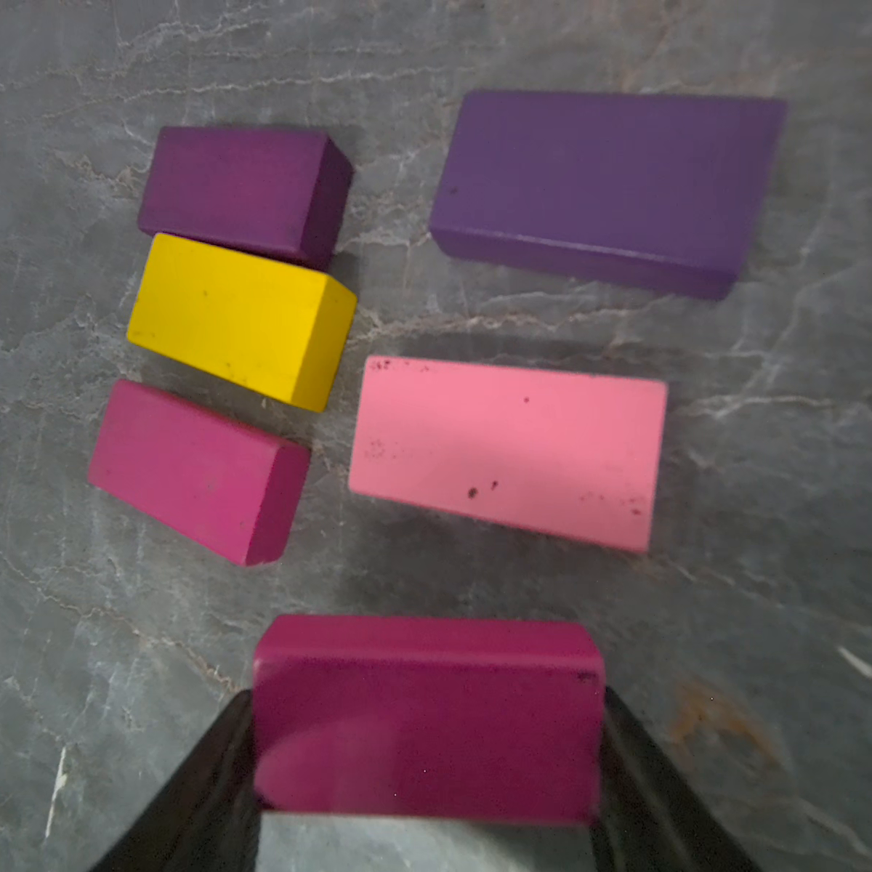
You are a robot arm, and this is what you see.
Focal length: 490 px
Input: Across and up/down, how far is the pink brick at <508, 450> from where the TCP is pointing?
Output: 0.6 in to the right, then 1.7 in up.
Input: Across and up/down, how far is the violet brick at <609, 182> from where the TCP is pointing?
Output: 1.4 in to the right, then 3.4 in up.
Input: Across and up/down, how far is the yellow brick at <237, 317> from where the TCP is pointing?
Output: 1.9 in to the left, then 2.3 in up.
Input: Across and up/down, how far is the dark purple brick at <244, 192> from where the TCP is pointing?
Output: 1.9 in to the left, then 3.3 in up.
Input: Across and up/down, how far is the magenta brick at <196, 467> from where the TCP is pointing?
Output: 2.3 in to the left, then 1.0 in up.
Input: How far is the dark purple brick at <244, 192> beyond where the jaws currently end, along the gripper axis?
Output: About 3.0 in.
